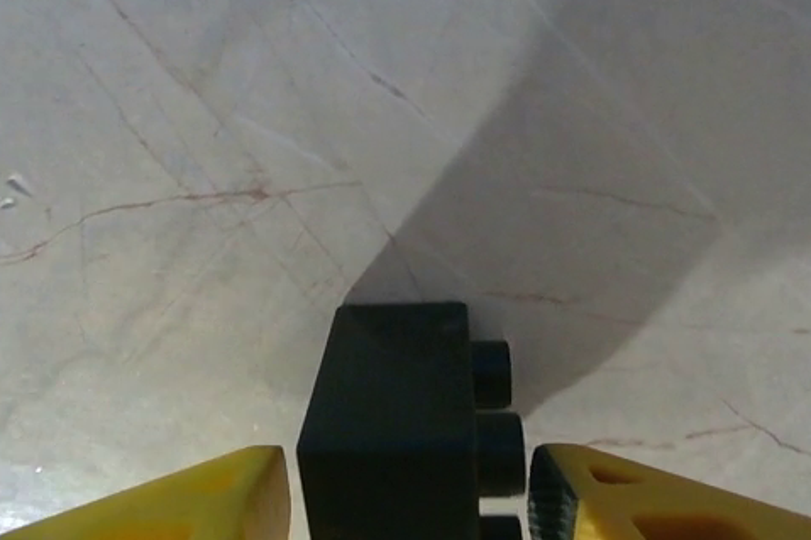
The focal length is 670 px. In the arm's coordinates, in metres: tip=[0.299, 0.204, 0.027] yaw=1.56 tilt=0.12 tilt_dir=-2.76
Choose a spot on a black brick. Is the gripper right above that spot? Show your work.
Black brick: at (383, 447)
Going straight down, the gripper lands at: (410, 481)
Error right in the image ~ -0.001 m
Error up in the image ~ 0.020 m
Image right, in the arm's axes = (cos(yaw), sin(yaw)) = (cos(1.56), sin(1.56)) = (0.011, 1.000)
Image up, in the arm's axes = (-sin(yaw), cos(yaw)) = (-1.000, 0.011)
Move = error right * image right + error up * image up = -0.001 * (0.011, 1.000) + 0.020 * (-1.000, 0.011) = (-0.020, -0.001) m
Goal = tip + move = (0.299, 0.204) + (-0.020, -0.001) = (0.279, 0.203) m
Distance to move = sqrt((-0.020)**2 + (-0.001)**2) = 0.02002 m
Lined up (within 0.02 m)? 0.02002 >= 0.02, so no
